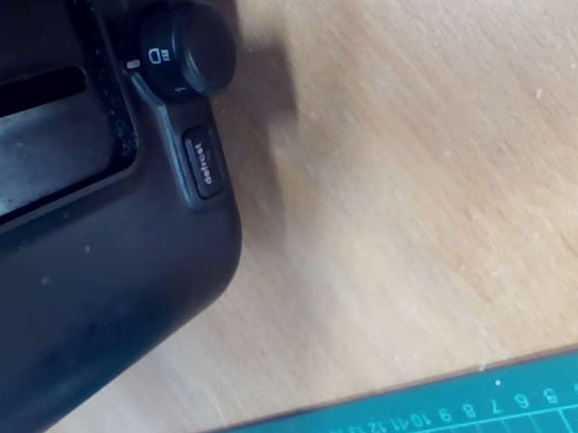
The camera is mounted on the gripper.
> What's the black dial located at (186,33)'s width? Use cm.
Around 3.8 cm
